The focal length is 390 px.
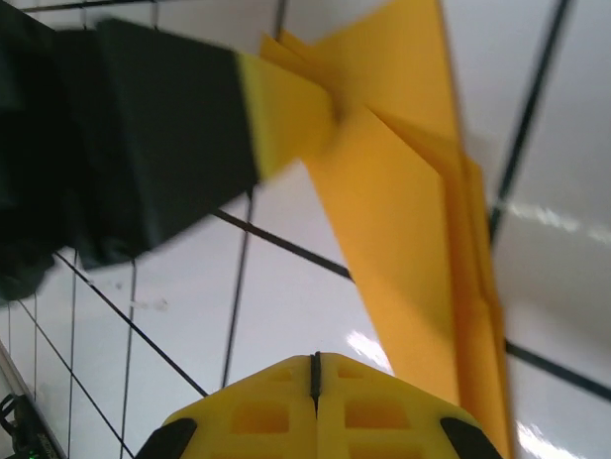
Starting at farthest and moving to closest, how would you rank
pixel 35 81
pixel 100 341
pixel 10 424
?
1. pixel 10 424
2. pixel 100 341
3. pixel 35 81

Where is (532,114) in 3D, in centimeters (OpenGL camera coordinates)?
(6.0, 3.0, -10.2)

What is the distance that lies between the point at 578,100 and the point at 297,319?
0.12 m

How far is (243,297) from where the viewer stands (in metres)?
0.18

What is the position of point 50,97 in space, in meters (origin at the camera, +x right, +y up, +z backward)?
(-0.065, 0.034, -0.100)

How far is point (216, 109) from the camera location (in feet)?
0.33

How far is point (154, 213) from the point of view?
10.0 cm

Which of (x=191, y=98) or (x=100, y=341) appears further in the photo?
(x=100, y=341)

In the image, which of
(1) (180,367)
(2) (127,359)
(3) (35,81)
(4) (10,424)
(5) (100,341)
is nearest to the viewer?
(3) (35,81)

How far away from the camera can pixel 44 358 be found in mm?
404

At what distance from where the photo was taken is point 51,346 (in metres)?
0.38

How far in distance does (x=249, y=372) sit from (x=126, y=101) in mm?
137

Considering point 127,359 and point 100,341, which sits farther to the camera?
point 100,341

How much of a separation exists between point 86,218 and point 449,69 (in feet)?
0.37

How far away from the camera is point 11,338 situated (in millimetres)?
484

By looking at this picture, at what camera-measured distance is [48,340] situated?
1.280ft

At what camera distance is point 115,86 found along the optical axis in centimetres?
9.3

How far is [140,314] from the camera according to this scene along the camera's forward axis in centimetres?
25.5

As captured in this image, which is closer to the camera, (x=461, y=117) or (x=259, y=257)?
(x=461, y=117)

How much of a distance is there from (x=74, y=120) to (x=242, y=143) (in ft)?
0.14

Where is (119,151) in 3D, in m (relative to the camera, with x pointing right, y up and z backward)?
(-0.049, 0.020, -0.102)

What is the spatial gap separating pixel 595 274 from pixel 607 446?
1.72 inches

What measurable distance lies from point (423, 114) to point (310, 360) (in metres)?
0.08
